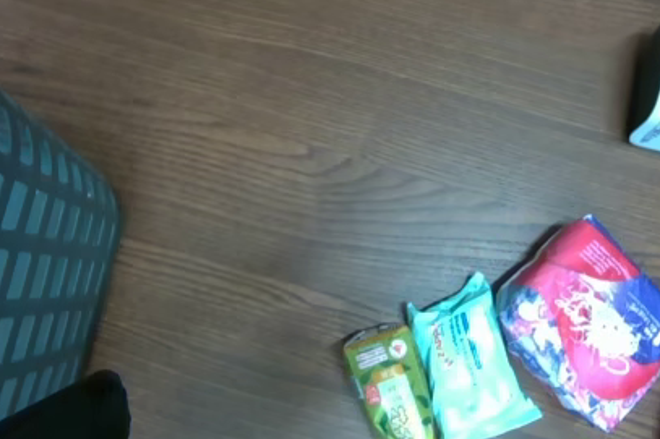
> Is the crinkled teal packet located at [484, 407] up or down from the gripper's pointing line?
In the gripper frame, the vertical direction toward the crinkled teal packet located at [484, 407] is down.
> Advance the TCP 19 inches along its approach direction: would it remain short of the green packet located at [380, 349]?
no
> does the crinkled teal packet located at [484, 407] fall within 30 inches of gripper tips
yes
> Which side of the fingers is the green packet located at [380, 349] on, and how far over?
The lateral move that lines the hand up with the green packet located at [380, 349] is 0.5 inches to the left.
